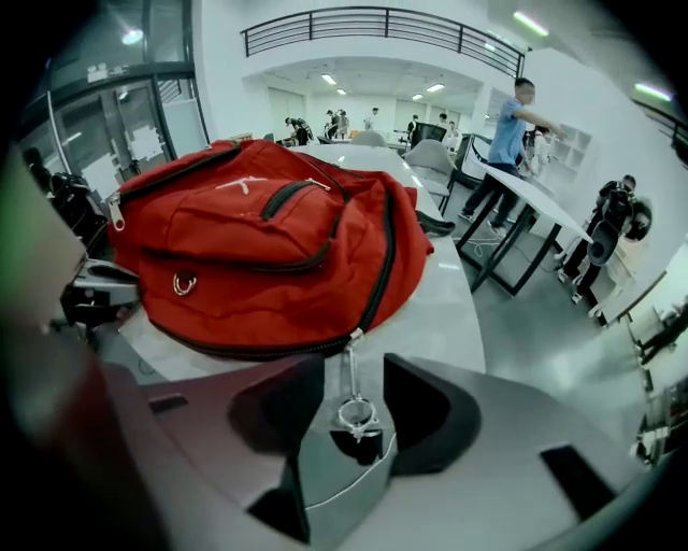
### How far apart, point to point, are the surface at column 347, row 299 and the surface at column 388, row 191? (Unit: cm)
19.0 cm

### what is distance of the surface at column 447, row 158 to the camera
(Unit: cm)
114.4 cm

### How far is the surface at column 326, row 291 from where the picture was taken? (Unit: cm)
11.6 cm

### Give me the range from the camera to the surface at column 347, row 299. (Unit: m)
0.116 m

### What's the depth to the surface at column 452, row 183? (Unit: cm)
119.4 cm

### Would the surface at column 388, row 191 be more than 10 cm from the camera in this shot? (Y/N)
Y

